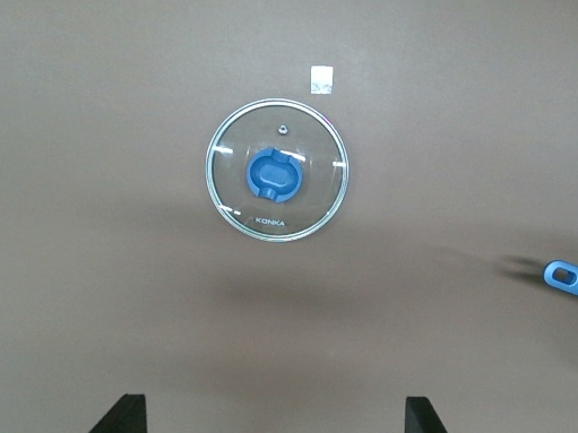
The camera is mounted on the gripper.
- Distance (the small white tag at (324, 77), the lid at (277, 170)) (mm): 119
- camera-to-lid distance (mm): 513
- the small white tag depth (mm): 505
